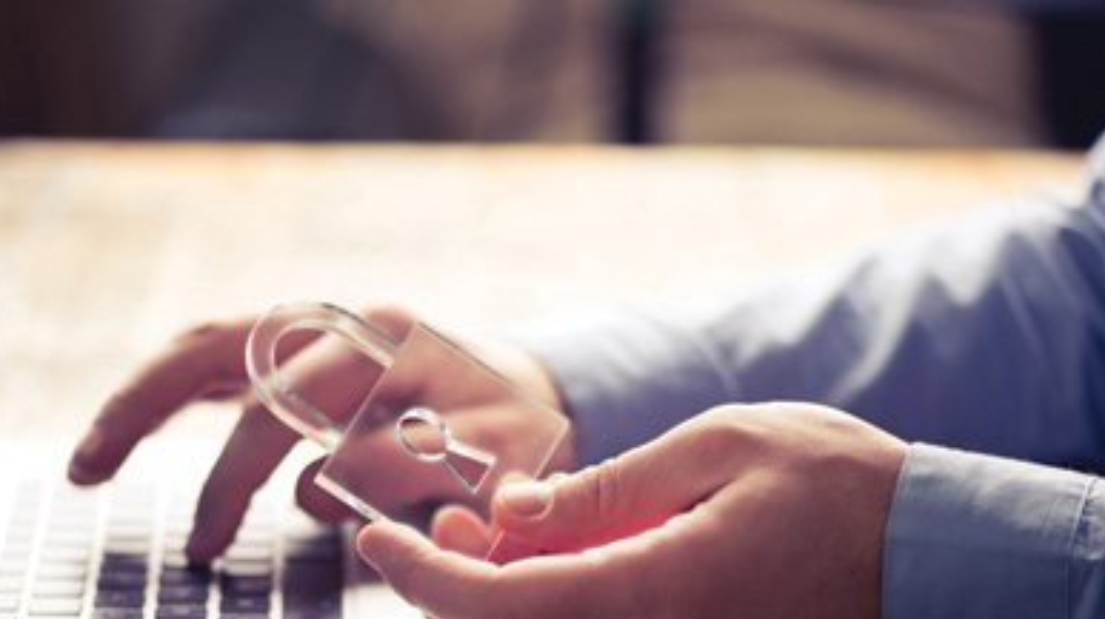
Q1. Range to the glass padlock near (406, 415)? Reply in plain English.
A1. Looks like 72.9 cm.

Q2. Determine whether the glass padlock near (406, 415) is wider than 10 cm.
A2. no

Q3. Length of the glass padlock near (406, 415) (longest side)? Reply in plain English.
A3. Best guess, 9.8 cm.

